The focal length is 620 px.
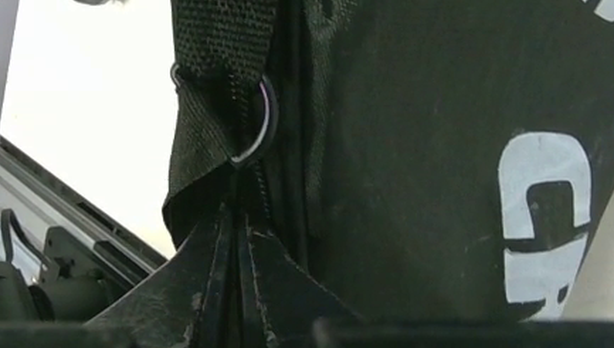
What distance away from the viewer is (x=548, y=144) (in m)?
0.19

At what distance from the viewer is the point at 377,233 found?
0.15 meters

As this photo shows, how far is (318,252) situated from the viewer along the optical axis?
140 millimetres

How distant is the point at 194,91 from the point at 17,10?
608 mm

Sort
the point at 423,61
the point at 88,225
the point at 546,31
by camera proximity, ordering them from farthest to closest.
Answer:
1. the point at 88,225
2. the point at 546,31
3. the point at 423,61

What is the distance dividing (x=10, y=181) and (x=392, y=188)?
0.55 meters

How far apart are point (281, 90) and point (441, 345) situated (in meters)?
0.09

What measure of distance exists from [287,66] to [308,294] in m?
0.05

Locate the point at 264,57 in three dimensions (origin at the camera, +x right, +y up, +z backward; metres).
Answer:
(-0.008, 0.022, -0.115)

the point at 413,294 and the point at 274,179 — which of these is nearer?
the point at 274,179

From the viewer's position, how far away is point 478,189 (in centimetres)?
17.5

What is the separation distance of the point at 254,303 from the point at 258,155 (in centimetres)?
4.1

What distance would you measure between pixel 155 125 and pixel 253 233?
0.36 meters

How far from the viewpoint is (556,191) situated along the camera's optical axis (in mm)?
203

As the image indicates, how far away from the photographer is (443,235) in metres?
0.17

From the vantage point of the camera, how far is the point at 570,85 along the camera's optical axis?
184mm

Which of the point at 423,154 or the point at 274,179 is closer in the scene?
the point at 274,179

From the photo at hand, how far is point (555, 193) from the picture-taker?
0.665ft

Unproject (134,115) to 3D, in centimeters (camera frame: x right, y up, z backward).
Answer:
(-13.8, 4.6, -47.6)

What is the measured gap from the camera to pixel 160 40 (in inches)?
17.88

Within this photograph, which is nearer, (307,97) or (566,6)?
(307,97)

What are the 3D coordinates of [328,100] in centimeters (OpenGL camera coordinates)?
(0.4, 1.5, -12.3)

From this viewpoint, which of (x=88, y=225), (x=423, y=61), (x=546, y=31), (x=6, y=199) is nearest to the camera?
(x=423, y=61)
